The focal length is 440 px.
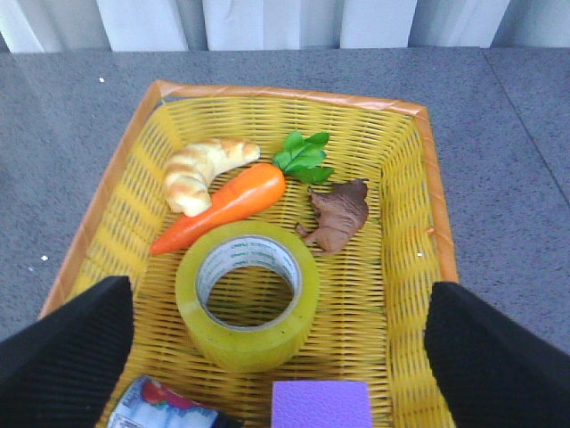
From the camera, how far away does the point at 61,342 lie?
0.081 m

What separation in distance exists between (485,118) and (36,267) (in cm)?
51.8

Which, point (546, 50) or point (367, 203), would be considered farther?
point (546, 50)

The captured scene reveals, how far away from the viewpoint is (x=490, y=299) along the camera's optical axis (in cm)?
39.5

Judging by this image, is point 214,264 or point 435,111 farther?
point 435,111

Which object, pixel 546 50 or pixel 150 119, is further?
pixel 546 50

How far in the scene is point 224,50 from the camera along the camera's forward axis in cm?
60.5

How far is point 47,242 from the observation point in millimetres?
419

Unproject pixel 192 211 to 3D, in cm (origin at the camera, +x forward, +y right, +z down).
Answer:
(37.8, -7.7, 0.7)

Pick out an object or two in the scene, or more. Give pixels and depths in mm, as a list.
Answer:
- printed can (161, 410): 280 mm
- tape (248, 343): 309 mm
- brown toy animal (337, 216): 406 mm
- yellow basket (404, 177): 424 mm
- purple block (320, 405): 275 mm
- carrot (228, 202): 406 mm

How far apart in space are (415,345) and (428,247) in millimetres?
79

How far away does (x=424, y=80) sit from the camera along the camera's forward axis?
0.578 metres

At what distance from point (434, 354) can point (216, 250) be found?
264mm

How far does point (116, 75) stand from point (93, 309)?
54.2 centimetres

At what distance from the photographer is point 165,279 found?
1.279 ft

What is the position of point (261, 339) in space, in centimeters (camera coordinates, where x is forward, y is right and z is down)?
(31.3, -1.5, 9.6)

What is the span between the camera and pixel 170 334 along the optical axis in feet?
1.186

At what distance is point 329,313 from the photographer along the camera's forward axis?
14.91 inches
